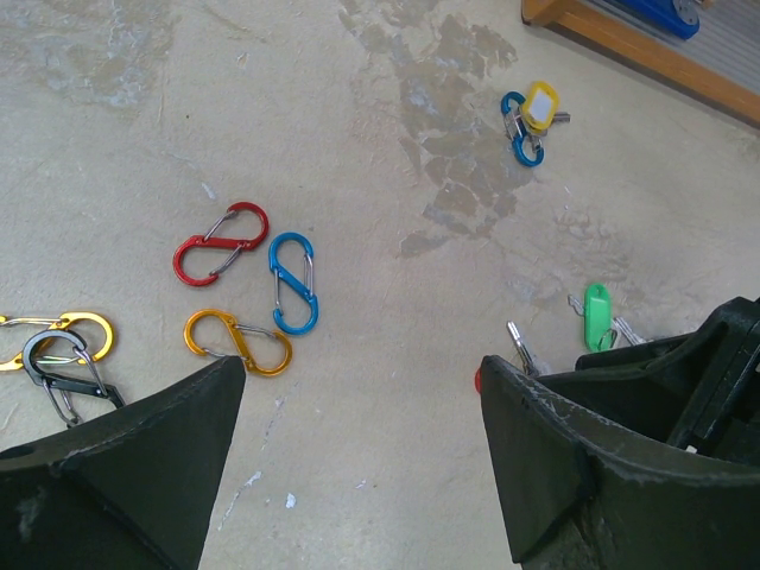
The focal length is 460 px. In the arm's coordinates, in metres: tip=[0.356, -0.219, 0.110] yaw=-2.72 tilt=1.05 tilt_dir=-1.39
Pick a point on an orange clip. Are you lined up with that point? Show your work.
Orange clip: pixel (238, 342)
Going straight down, the gripper lands at: (294, 366)
Error right in the picture ≈ -0.028 m
Error up in the picture ≈ 0.010 m
Picture right, in the arm's axes = (cos(yaw), sin(yaw)) = (cos(-2.72), sin(-2.72)) = (-0.912, -0.409)
Picture up, in the arm's axes = (-sin(yaw), cos(yaw)) = (0.409, -0.912)
Move = error right × picture right + error up × picture up = -0.028 × (-0.912, -0.409) + 0.010 × (0.409, -0.912) = (0.030, 0.002) m
New position = tip + move = (0.356, -0.219) + (0.030, 0.002) = (0.386, -0.217) m
Length of the move = √(0.030² + 0.002²) = 0.030 m
Lined up (within 0.02 m)? 0.030 ≥ 0.02, so no
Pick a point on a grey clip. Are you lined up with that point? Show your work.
Grey clip: pixel (81, 386)
Going straight down, the gripper lands at: (294, 366)
Error right in the picture ≈ -0.091 m
Error up in the picture ≈ -0.010 m
Picture right, in the arm's axes = (cos(yaw), sin(yaw)) = (cos(-2.72), sin(-2.72)) = (-0.912, -0.409)
Picture up, in the arm's axes = (-sin(yaw), cos(yaw)) = (0.409, -0.912)
Move = error right × picture right + error up × picture up = -0.091 × (-0.912, -0.409) + (-0.010) × (0.409, -0.912) = (0.079, 0.046) m
New position = tip + move = (0.356, -0.219) + (0.079, 0.046) = (0.435, -0.173) m
Length of the move = √(0.079² + 0.046²) = 0.091 m
Lined up (within 0.02 m)? 0.091 ≥ 0.02, so no
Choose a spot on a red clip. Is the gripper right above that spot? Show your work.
Red clip: pixel (222, 242)
Going straight down, the gripper lands at: (294, 366)
Error right in the picture ≈ -0.039 m
Error up in the picture ≈ 0.058 m
Picture right, in the arm's axes = (cos(yaw), sin(yaw)) = (cos(-2.72), sin(-2.72)) = (-0.912, -0.409)
Picture up, in the arm's axes = (-sin(yaw), cos(yaw)) = (0.409, -0.912)
Move = error right × picture right + error up × picture up = -0.039 × (-0.912, -0.409) + 0.058 × (0.409, -0.912) = (0.059, -0.037) m
New position = tip + move = (0.356, -0.219) + (0.059, -0.037) = (0.415, -0.256) m
Length of the move = √(0.059² + (-0.037)²) = 0.070 m
Lined up (within 0.02 m)? 0.070 ≥ 0.02, so no
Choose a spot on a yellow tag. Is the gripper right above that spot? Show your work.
Yellow tag: pixel (542, 105)
Going straight down, the gripper lands at: (294, 366)
Error right in the picture ≈ 0.156 m
Error up in the picture ≈ 0.172 m
Picture right, in the arm's axes = (cos(yaw), sin(yaw)) = (cos(-2.72), sin(-2.72)) = (-0.912, -0.409)
Picture up, in the arm's axes = (-sin(yaw), cos(yaw)) = (0.409, -0.912)
Move = error right × picture right + error up × picture up = 0.156 × (-0.912, -0.409) + 0.172 × (0.409, -0.912) = (-0.072, -0.221) m
New position = tip + move = (0.356, -0.219) + (-0.072, -0.221) = (0.284, -0.440) m
Length of the move = √((-0.072)² + (-0.221)²) = 0.232 m
Lined up (within 0.02 m)? 0.232 ≥ 0.02, so no
